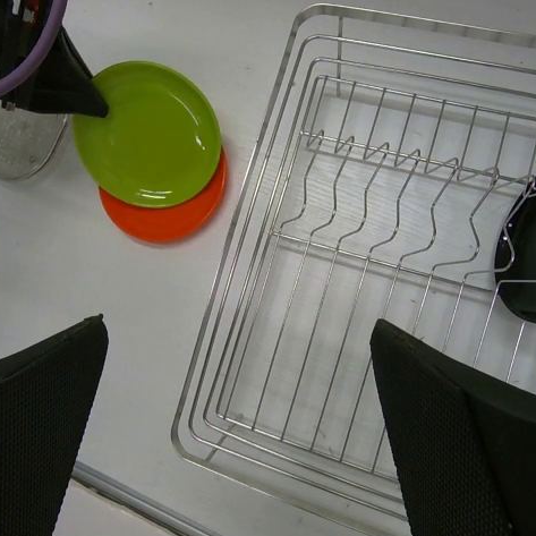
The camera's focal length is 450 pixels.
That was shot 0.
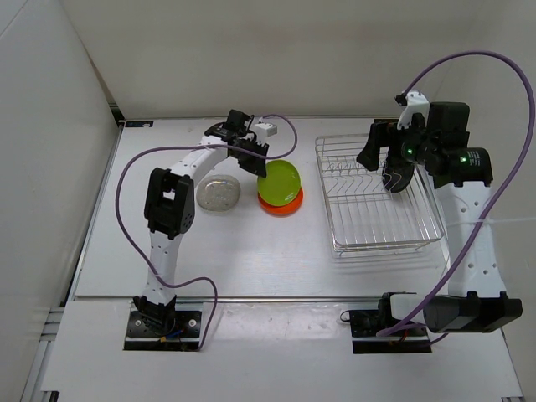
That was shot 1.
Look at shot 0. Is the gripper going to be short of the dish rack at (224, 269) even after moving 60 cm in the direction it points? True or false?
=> false
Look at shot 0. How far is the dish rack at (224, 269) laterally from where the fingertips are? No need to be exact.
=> 3 cm left
